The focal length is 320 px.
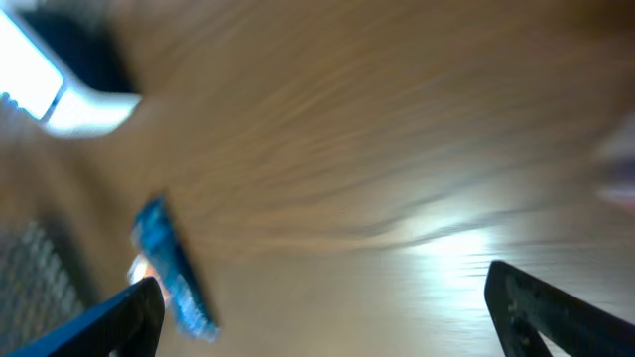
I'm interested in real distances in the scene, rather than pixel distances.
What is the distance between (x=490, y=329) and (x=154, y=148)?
0.36 meters

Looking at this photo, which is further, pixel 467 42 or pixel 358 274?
pixel 358 274

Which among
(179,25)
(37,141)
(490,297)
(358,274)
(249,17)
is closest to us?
(490,297)

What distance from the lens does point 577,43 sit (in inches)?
5.38

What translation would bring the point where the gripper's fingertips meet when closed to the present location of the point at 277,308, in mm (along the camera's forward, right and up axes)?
(240, -39, -102)

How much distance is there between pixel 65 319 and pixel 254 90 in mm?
684

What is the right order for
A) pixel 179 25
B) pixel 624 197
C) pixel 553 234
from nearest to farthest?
1. pixel 624 197
2. pixel 553 234
3. pixel 179 25

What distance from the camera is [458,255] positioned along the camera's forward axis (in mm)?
200

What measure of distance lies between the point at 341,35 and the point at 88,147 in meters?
0.45

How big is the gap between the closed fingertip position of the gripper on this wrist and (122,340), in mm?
50

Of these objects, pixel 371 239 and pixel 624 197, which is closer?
pixel 624 197

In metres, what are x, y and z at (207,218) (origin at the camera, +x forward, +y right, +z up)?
(0.353, -0.117, -0.046)

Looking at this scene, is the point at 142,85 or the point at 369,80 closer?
the point at 369,80

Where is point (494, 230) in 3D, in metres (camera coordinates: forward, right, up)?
(0.182, 0.103, -0.030)

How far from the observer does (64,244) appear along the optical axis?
654 mm

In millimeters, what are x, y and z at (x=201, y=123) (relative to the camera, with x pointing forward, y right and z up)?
(303, -106, 51)

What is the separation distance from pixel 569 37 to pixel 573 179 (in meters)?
0.07

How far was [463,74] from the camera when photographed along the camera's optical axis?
16.5 centimetres

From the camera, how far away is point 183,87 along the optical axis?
0.985 feet

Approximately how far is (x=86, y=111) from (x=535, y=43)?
1.197 feet

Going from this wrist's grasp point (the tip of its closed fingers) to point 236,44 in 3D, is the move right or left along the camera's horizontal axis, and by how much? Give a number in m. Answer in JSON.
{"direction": "left", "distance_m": 0.059}

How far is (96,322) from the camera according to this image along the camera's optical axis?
6.8 cm

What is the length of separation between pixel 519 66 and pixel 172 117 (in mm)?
300

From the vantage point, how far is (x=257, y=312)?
14.17 inches

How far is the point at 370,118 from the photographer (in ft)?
0.67

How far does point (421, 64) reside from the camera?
0.18 metres

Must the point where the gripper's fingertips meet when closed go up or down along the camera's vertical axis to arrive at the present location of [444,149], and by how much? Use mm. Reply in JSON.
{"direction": "up", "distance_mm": 51}
